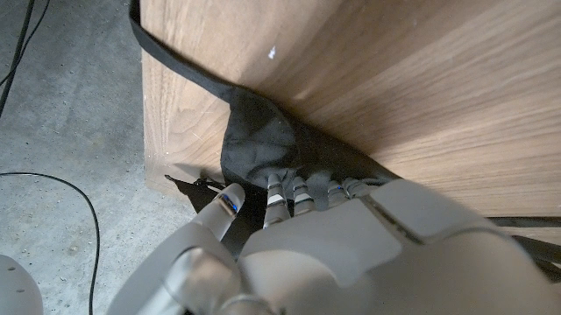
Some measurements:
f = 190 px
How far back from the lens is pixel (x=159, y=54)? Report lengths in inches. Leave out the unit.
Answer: 4.9
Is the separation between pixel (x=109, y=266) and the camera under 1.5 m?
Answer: yes
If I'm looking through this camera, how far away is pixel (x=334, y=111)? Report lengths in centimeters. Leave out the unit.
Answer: 12.6
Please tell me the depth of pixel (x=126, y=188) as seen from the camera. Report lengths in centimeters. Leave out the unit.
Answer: 79.2
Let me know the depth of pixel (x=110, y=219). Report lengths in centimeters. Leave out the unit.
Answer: 75.0
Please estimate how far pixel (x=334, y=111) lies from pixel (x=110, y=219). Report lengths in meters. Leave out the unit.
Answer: 0.948
